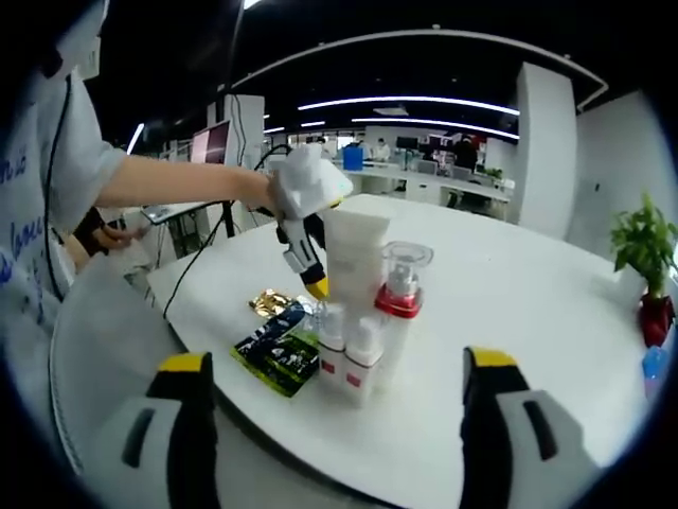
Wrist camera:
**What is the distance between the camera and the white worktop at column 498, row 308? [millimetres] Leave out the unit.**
326

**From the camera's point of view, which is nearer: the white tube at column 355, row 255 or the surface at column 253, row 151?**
white tube at column 355, row 255

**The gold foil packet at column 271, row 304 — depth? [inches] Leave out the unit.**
14.0

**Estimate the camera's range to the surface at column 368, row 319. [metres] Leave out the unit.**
0.163

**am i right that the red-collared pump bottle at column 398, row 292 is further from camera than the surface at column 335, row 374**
No

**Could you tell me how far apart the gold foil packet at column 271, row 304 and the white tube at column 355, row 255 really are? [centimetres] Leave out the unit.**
23.1

